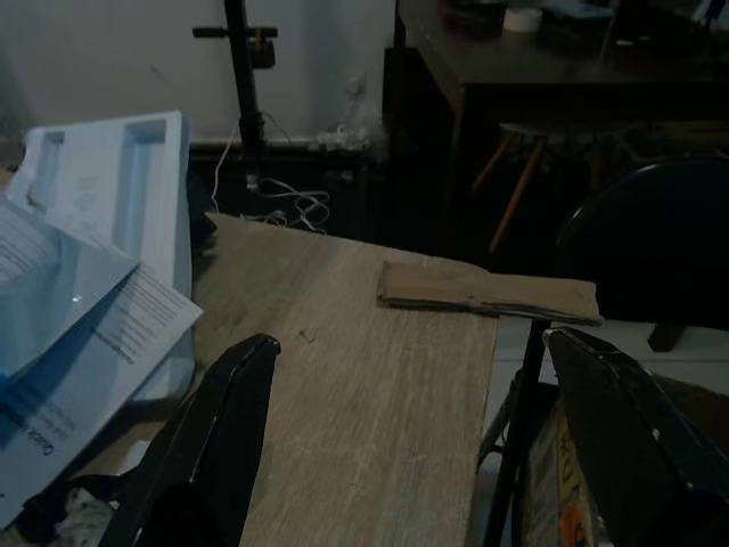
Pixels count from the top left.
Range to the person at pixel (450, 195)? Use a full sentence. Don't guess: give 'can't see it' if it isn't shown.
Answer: can't see it
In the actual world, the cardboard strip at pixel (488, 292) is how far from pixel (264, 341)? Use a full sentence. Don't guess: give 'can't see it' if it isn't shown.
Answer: As the crow flies, the cardboard strip at pixel (488, 292) to pixel (264, 341) is 23.5 cm.
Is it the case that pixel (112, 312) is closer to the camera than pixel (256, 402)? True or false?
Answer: false
